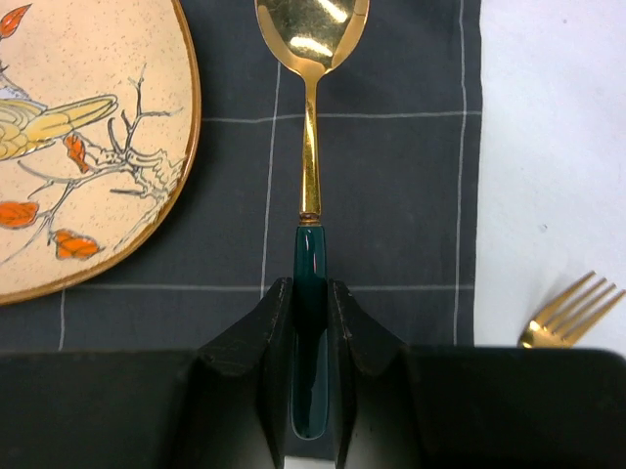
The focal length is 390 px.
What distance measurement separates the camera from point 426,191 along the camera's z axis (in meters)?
0.20

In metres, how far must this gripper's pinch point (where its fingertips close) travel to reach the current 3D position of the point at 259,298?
0.05

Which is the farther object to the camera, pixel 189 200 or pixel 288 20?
pixel 189 200

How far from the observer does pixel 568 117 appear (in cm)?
20.4

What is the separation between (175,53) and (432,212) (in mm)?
151

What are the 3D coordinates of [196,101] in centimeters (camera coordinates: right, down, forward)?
(-5.2, -6.1, 17.6)

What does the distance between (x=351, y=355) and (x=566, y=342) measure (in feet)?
0.56

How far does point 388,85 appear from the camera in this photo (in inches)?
7.98

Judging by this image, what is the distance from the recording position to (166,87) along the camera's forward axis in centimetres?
19.0

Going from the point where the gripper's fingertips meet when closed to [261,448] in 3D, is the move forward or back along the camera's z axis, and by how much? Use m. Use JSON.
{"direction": "back", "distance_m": 0.081}

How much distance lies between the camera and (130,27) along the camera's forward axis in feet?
0.64

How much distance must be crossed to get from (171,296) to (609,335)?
0.22 m

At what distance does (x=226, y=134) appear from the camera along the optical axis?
19.9 cm

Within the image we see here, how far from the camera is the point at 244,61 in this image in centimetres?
20.3

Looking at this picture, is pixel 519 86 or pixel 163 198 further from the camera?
pixel 519 86

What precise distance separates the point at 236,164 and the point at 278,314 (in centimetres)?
11.4

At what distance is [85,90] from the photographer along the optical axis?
194 mm

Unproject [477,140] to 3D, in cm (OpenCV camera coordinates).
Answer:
(8.8, -4.9, 20.1)

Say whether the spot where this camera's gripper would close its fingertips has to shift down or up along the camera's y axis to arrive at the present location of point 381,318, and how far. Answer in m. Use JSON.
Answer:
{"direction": "down", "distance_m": 0.022}

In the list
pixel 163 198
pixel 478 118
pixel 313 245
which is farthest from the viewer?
pixel 478 118

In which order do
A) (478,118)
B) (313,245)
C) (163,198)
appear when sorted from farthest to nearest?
(478,118) → (163,198) → (313,245)

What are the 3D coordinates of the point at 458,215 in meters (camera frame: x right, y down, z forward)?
(0.076, -0.009, 0.197)

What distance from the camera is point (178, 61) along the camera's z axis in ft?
0.62

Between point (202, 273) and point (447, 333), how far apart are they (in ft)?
0.41

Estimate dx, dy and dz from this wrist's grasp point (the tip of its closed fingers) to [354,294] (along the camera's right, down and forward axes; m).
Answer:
(0.022, 0.010, 0.044)

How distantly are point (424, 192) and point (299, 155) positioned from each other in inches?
2.62

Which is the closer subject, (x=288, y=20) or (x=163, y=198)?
(x=288, y=20)
